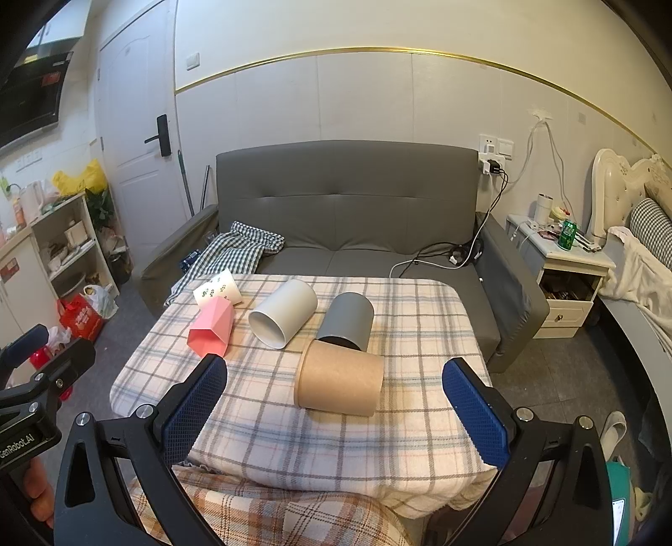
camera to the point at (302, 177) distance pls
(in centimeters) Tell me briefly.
The depth of the point at (302, 177) is 99 cm.

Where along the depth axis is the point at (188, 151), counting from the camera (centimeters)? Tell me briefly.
The point at (188, 151) lies at roughly 109 cm from the camera.

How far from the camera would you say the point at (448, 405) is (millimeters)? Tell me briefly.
Looking through the camera, the point at (448, 405) is about 279 mm away.

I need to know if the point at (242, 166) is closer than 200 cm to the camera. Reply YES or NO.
YES

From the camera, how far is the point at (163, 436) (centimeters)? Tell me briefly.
From the lens, the point at (163, 436) is about 5 cm away.

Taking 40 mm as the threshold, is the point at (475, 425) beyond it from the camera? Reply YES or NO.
YES

